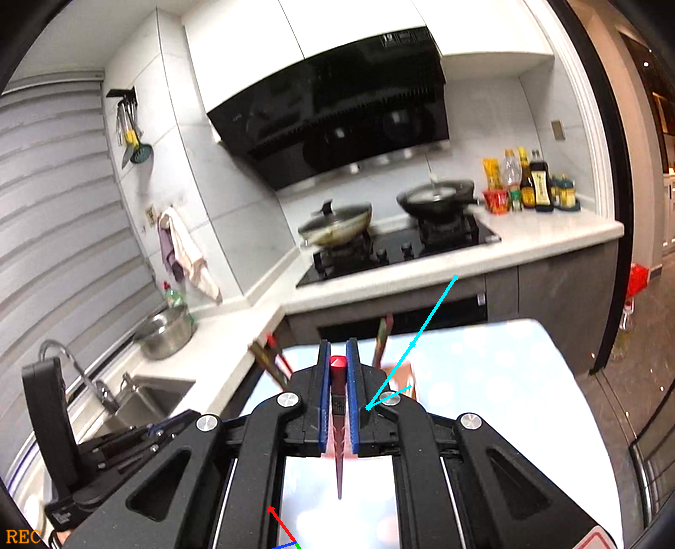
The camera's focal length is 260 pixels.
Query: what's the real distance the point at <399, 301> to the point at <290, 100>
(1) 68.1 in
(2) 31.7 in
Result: 2
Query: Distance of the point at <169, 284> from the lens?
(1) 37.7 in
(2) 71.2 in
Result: 1
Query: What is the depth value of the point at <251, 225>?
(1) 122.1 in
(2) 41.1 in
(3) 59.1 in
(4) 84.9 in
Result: 2
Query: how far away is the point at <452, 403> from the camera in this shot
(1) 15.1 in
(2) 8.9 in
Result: 1
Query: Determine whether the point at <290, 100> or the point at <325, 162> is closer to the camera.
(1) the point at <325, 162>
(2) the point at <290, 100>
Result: 2
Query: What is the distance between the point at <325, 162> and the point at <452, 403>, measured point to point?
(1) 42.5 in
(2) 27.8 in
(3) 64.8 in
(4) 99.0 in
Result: 1
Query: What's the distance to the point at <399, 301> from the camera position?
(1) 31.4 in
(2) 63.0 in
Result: 1
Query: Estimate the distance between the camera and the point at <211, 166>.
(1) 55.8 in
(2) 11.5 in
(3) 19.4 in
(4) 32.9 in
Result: 4
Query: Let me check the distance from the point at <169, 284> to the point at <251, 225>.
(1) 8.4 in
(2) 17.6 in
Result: 2
